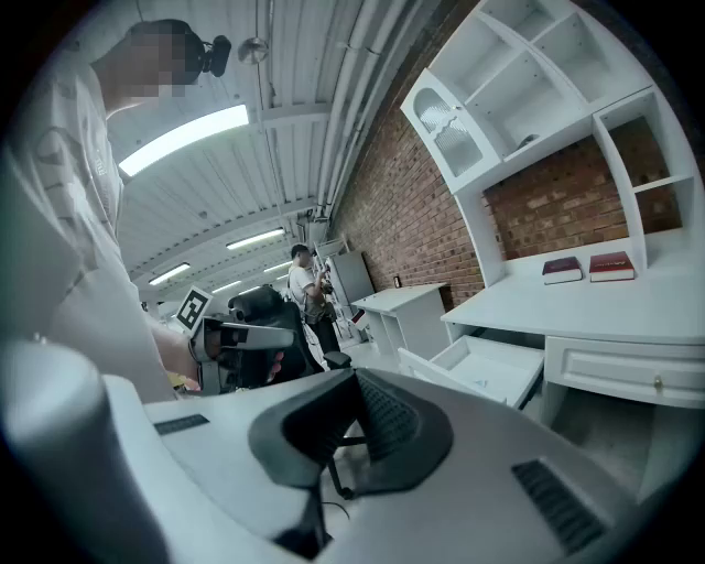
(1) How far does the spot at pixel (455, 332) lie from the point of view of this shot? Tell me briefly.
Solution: The camera is separated from the spot at pixel (455, 332) by 0.630 m.
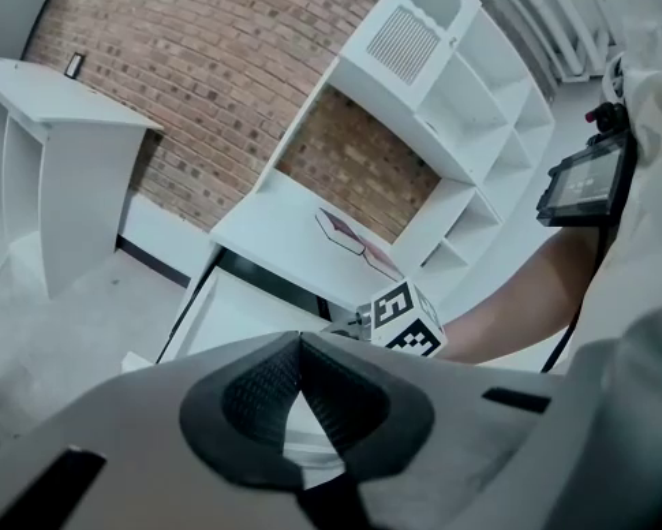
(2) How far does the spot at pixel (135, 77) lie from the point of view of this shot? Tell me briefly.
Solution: The camera is separated from the spot at pixel (135, 77) by 0.445 m.
